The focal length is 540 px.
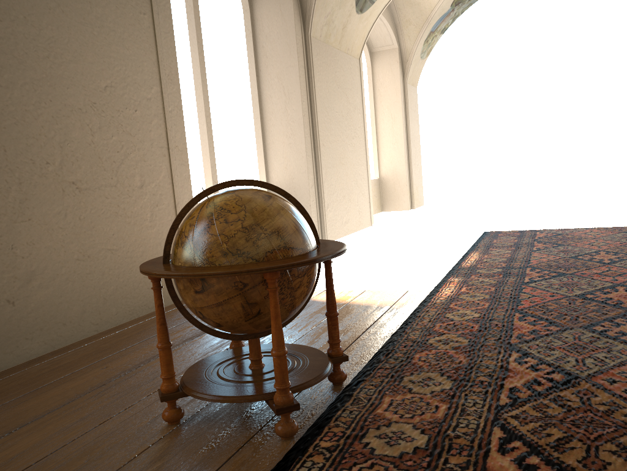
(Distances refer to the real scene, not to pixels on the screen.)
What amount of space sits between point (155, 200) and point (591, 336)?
4818mm

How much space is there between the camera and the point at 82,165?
5.51 meters

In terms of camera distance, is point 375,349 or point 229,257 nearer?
point 229,257

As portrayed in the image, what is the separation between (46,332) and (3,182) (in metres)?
1.42

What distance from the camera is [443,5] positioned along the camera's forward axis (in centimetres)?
1653

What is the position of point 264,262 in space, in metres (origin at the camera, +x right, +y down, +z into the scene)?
(-0.26, 0.09, 2.93)

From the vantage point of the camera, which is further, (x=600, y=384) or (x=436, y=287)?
(x=436, y=287)

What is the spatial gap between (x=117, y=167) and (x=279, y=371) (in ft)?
12.8

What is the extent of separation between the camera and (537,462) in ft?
8.20

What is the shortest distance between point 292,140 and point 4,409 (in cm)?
791

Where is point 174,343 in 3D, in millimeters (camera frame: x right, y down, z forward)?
(-1294, 898, 5045)

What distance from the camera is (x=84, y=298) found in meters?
5.49

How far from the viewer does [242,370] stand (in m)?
3.46

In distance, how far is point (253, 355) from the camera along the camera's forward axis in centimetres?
346

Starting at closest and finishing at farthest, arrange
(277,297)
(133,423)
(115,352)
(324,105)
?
(277,297) < (133,423) < (115,352) < (324,105)

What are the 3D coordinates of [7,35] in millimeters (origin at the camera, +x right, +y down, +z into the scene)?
(-2698, -1854, 4789)

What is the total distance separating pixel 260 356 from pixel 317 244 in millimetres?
806

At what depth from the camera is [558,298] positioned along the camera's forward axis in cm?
532

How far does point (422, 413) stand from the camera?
3.11 meters

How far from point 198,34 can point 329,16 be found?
339 cm

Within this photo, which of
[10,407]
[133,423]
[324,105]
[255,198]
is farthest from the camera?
[324,105]

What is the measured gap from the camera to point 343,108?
12.5 m
